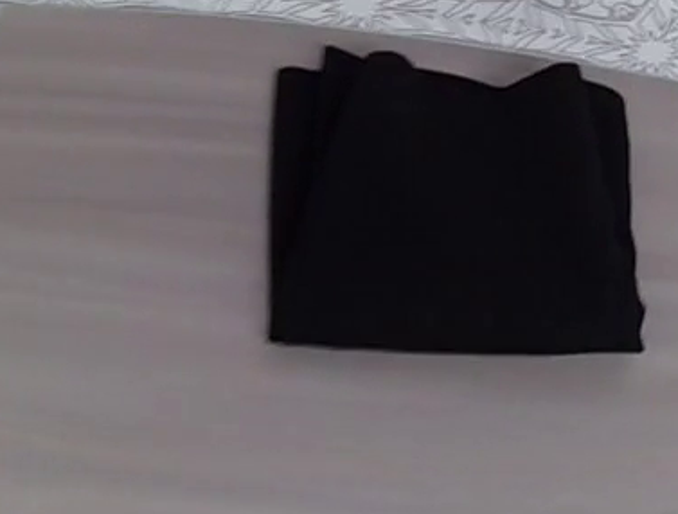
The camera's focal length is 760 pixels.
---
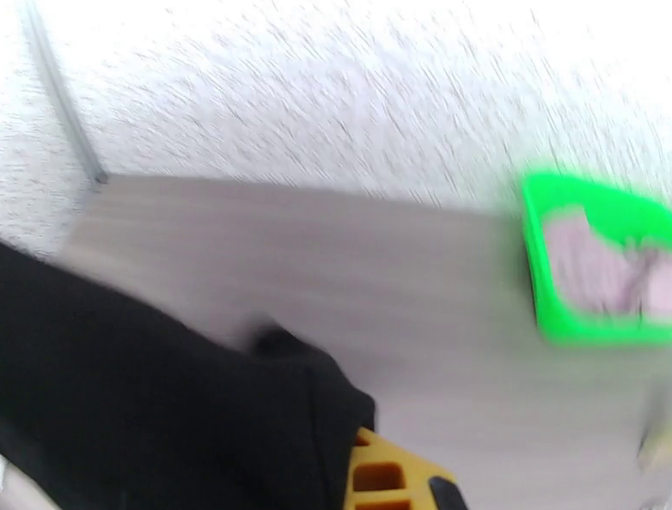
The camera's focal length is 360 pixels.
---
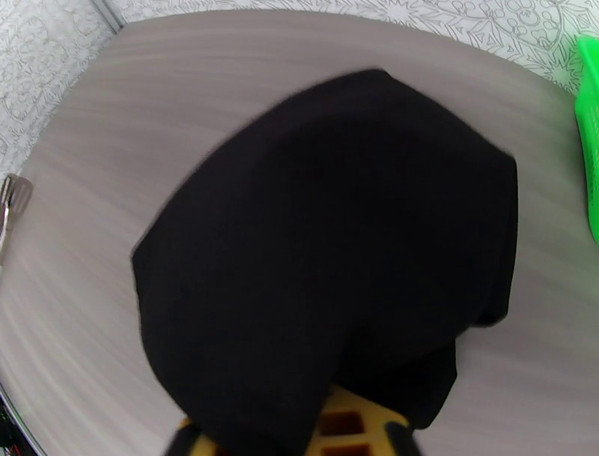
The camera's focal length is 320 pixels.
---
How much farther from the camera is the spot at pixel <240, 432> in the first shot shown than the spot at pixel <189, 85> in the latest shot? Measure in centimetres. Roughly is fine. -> 7
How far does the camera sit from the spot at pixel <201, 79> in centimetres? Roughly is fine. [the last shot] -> 33
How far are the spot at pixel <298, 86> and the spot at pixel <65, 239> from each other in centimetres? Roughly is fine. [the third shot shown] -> 32
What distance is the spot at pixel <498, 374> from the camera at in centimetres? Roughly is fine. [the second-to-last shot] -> 37
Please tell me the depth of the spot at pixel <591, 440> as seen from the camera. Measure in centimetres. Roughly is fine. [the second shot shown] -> 30
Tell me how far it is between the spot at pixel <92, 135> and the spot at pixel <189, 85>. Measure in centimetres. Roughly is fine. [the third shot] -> 16
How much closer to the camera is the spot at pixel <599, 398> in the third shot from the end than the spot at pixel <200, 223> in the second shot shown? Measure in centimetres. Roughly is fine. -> 11
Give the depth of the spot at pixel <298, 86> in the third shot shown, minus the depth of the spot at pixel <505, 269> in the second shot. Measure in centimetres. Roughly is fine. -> -17
